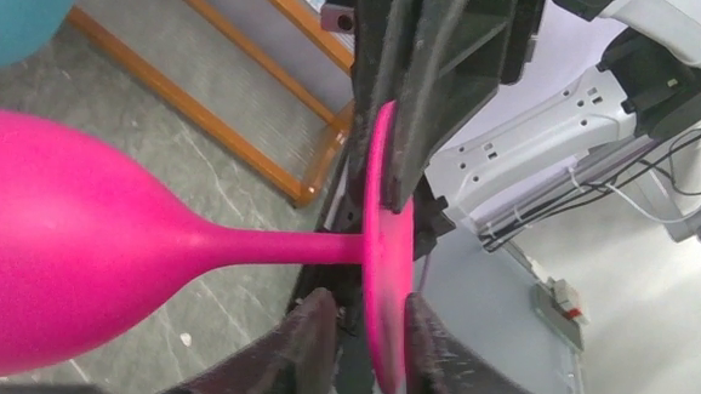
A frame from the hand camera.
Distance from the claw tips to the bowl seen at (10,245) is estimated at 3.5 in.
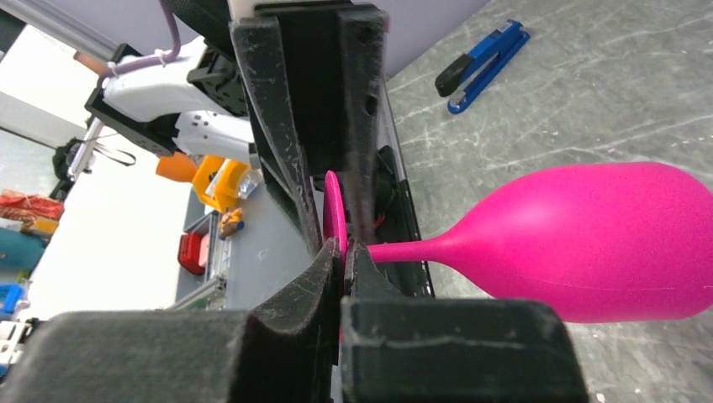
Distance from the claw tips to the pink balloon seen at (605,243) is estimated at 4.1 in.
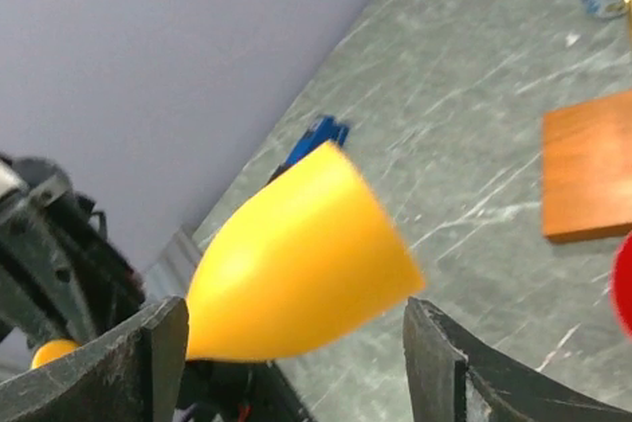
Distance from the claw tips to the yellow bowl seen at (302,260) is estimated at 3.5 in.
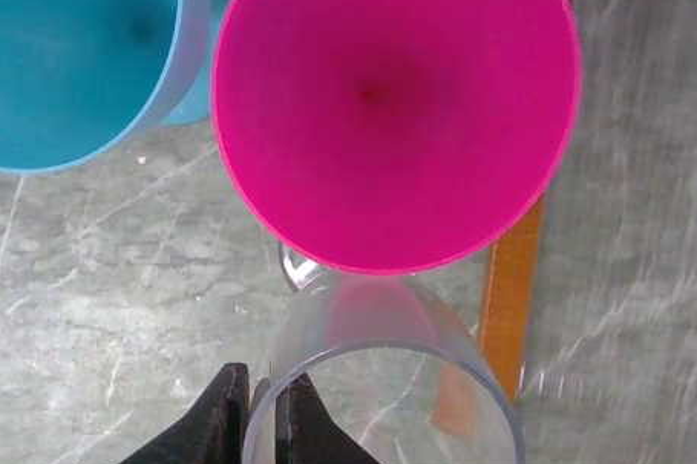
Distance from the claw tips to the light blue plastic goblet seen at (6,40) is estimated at 5.1 in.
